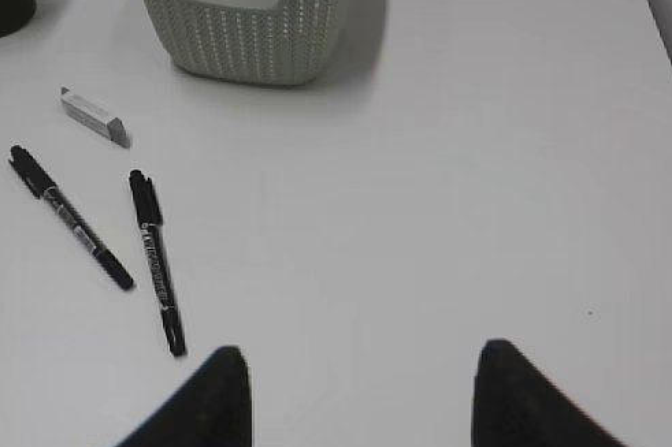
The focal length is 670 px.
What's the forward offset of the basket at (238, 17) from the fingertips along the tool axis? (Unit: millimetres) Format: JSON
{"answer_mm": 377}

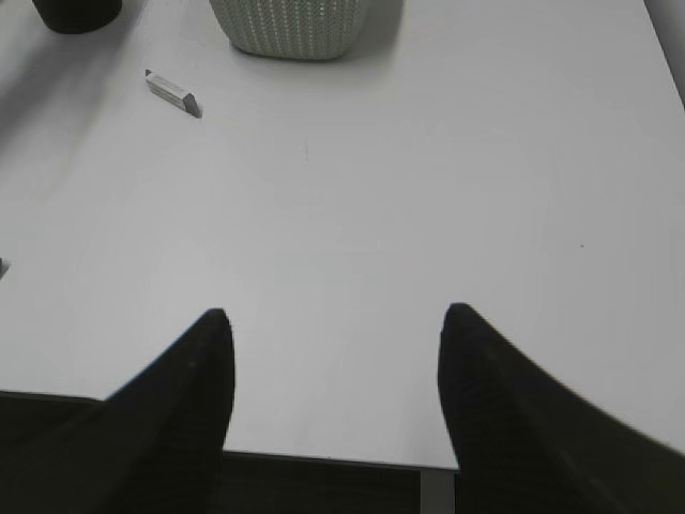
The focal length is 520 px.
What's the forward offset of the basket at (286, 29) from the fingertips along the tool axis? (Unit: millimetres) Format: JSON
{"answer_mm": 379}

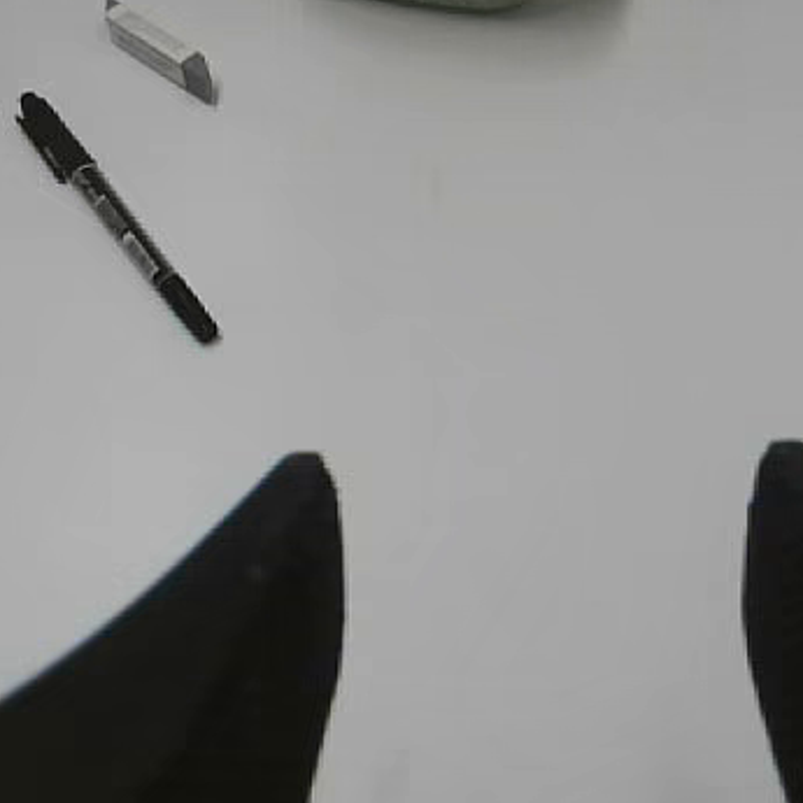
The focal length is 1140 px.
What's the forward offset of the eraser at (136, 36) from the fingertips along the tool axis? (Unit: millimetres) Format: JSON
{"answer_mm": 370}

